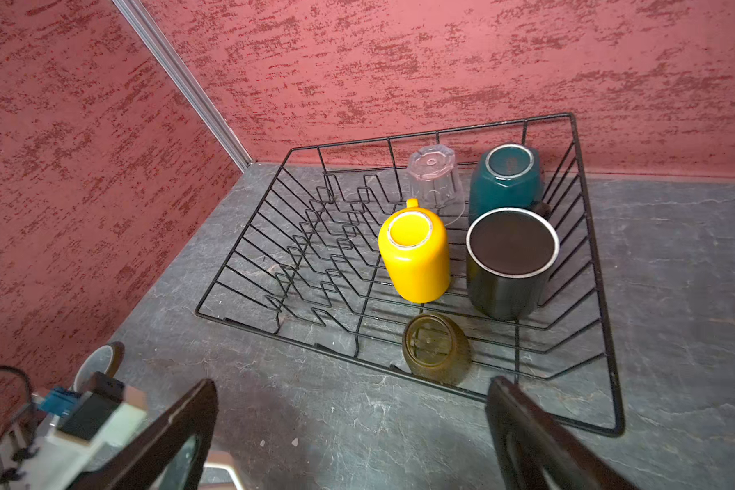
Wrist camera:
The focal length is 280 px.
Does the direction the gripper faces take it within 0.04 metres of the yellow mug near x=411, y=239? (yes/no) no
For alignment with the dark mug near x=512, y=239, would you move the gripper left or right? Relative to my fingers, the dark mug near x=512, y=239 is on my right.
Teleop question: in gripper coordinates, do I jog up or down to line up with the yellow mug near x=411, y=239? To aim directly at the yellow mug near x=411, y=239, the end effector must shift, in its own frame, down.
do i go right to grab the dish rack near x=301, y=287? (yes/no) no
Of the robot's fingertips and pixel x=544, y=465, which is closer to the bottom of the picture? Pixel x=544, y=465 is nearer the bottom of the picture than the robot's fingertips.
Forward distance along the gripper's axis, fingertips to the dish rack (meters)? Only counting the approach direction, the dish rack is forward of the fingertip plane by 0.340 metres.
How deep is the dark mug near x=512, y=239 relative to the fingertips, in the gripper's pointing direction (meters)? The gripper's remaining advance to be level with the dark mug near x=512, y=239 is 0.180 metres.
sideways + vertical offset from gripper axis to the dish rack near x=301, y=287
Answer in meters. To line the gripper up with the dish rack near x=301, y=287 in its own frame, it should move 0.077 metres to the left and 0.209 metres down.
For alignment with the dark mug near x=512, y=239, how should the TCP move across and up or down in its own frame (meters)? Aligning the claw with the dark mug near x=512, y=239 in the gripper's frame takes 0.166 metres to the right and 0.038 metres down.
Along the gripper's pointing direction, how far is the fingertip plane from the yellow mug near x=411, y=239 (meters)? Depth-wise, along the approach, the yellow mug near x=411, y=239 lies in front of the fingers by 0.215 metres.
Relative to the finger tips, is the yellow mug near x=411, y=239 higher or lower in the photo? The yellow mug near x=411, y=239 is higher in the photo.
